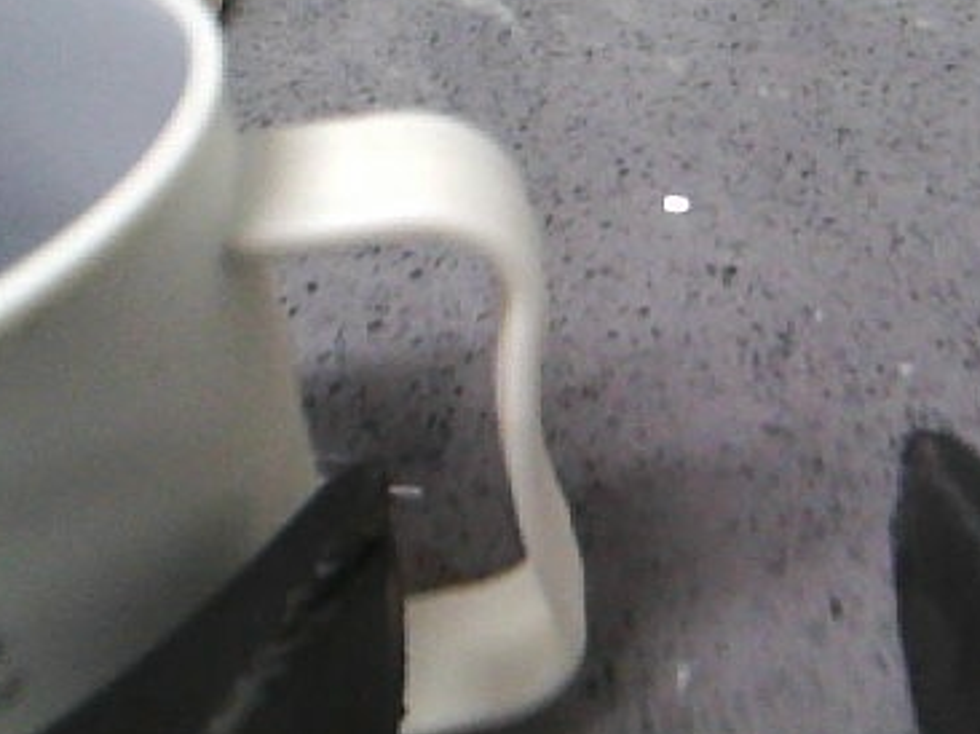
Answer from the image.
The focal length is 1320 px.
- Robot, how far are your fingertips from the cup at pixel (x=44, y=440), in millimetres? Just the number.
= 51
